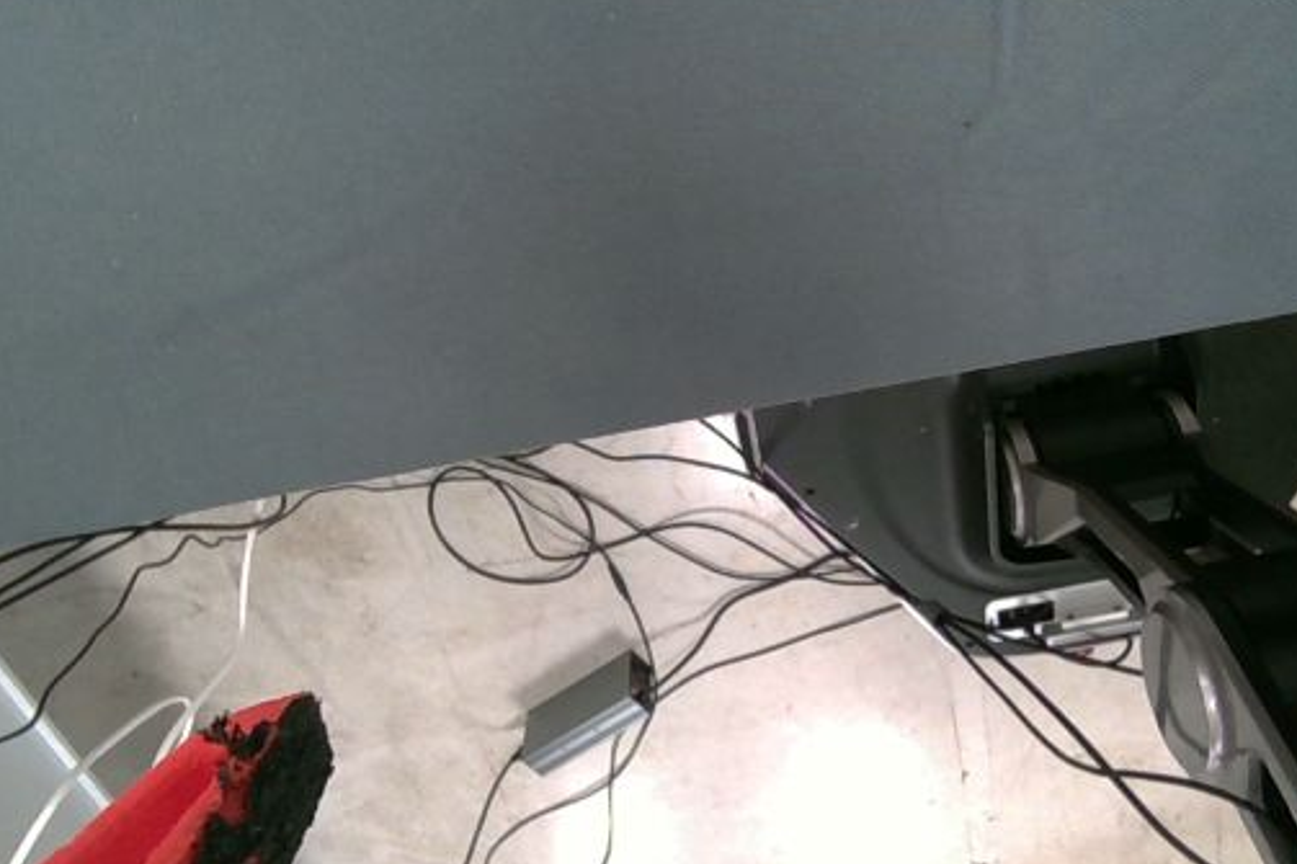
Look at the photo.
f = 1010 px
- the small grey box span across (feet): 0.3
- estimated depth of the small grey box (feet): 5.1
